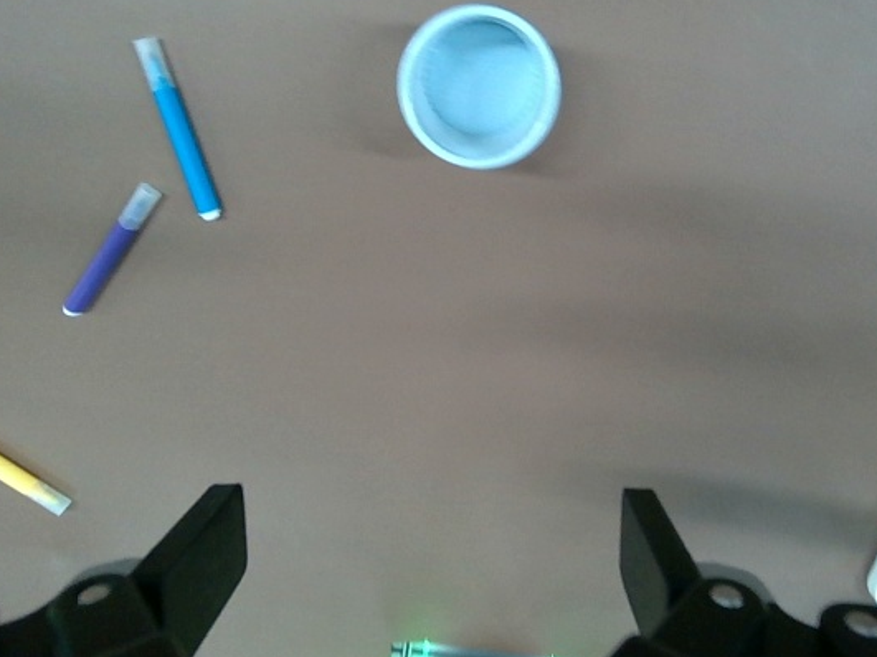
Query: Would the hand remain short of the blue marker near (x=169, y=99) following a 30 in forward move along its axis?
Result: No
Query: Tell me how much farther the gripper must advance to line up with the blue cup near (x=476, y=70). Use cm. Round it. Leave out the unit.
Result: 31
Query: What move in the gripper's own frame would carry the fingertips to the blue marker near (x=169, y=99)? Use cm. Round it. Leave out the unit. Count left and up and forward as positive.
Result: [21, 15, 31]
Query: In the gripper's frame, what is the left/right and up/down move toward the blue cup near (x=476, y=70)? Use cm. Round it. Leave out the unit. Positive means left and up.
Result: [-1, 17]
